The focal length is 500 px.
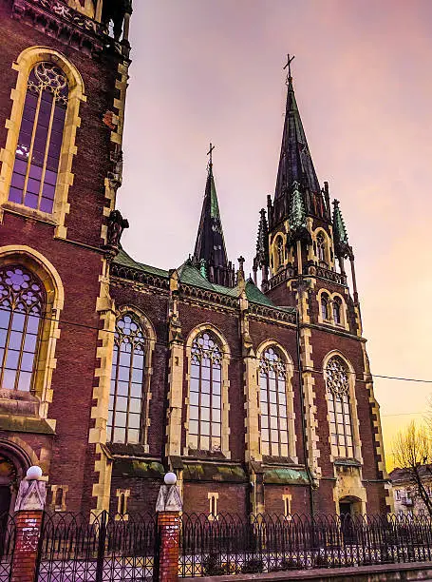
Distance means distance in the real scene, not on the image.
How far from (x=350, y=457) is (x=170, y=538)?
20.2 m

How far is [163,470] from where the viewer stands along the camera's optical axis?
21438 mm

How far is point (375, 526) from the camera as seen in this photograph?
57.1 ft

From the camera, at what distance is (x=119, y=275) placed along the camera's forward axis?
23625mm

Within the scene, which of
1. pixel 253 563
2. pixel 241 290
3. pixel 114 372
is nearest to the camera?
pixel 253 563

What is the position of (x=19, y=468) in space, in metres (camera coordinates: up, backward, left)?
(-5.33, -15.00, 5.92)

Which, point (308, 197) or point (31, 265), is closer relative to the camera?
point (31, 265)

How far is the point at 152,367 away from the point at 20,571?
44.8ft

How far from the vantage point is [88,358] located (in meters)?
17.6

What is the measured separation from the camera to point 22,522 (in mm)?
10133

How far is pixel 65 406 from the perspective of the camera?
1658cm

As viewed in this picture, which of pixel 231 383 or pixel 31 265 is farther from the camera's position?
pixel 231 383

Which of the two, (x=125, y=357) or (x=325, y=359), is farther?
(x=325, y=359)

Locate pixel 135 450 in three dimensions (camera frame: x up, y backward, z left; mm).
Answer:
(-6873, -21531, 3488)

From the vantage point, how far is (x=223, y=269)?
4431 centimetres

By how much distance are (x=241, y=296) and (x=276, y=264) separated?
881cm

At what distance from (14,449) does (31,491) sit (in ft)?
17.0

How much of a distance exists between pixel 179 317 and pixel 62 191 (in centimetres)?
900

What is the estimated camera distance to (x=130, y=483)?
66.6 ft

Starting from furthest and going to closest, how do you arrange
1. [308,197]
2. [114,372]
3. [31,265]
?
[308,197] → [114,372] → [31,265]

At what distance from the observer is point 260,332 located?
93.2 ft

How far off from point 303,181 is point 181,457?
916 inches

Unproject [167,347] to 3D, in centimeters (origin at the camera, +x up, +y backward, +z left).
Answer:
(-271, -2392, 232)
